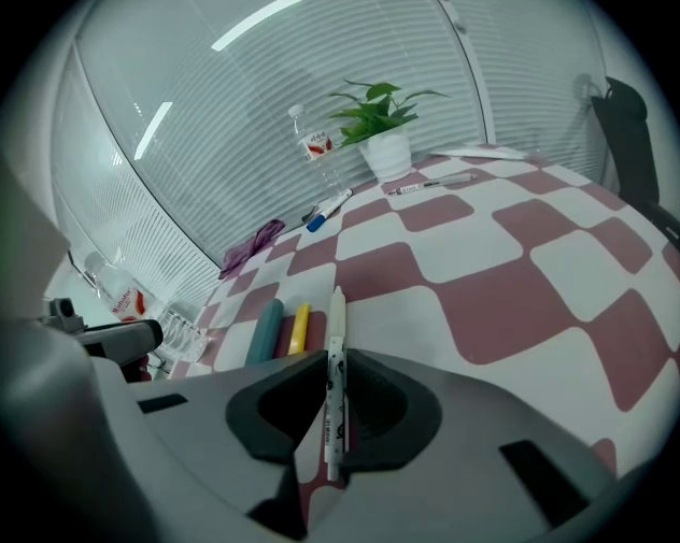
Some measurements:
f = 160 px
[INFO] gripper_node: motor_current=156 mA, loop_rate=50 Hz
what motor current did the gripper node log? 156 mA
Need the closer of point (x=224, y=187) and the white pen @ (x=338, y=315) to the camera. The white pen @ (x=338, y=315).
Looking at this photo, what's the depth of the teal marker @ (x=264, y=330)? Maybe 5.7 inches.
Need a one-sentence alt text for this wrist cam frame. A gripper's jaws are lined up around a white pen on a checkered tabletop, with blinds behind.
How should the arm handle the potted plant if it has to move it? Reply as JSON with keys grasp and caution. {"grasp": "hold the white pot, not the leaves", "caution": "keep it upright and move slowly"}
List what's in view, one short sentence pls Pens and markers, clear plastic bottles, a plant in a pot, a purple cloth, a checkered tablecloth, blinds and the gripper.
